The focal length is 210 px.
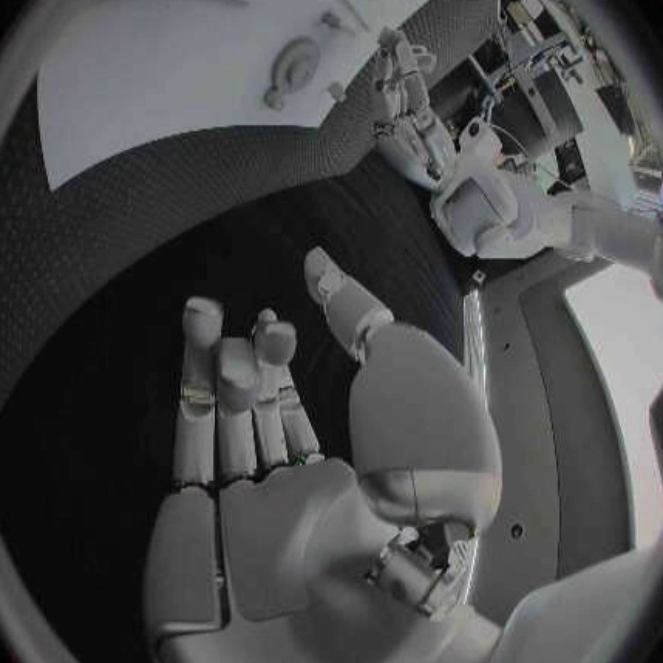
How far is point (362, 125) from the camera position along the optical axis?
0.45 meters

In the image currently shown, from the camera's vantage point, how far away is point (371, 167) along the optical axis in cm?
176.0

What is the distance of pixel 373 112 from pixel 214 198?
418 mm

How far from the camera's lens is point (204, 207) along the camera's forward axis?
0.872 ft

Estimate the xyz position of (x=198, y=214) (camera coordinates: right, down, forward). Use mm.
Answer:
(-203, -148, 263)

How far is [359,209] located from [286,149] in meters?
1.22

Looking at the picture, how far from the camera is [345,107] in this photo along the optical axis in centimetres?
32.2

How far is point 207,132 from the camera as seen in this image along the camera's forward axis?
0.534 feet

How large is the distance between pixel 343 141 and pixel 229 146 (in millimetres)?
357

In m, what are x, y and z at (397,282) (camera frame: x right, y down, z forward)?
(0.529, -0.317, 1.597)

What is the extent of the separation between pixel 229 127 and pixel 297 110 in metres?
0.12

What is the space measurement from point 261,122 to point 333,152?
0.32 meters

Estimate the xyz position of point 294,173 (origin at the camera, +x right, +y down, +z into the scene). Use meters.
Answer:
(-0.083, -0.291, 0.424)

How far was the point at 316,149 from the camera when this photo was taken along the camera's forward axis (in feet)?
1.30

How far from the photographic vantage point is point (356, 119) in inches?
15.48

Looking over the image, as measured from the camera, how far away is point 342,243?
1184 millimetres

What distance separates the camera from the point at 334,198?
48.43 inches
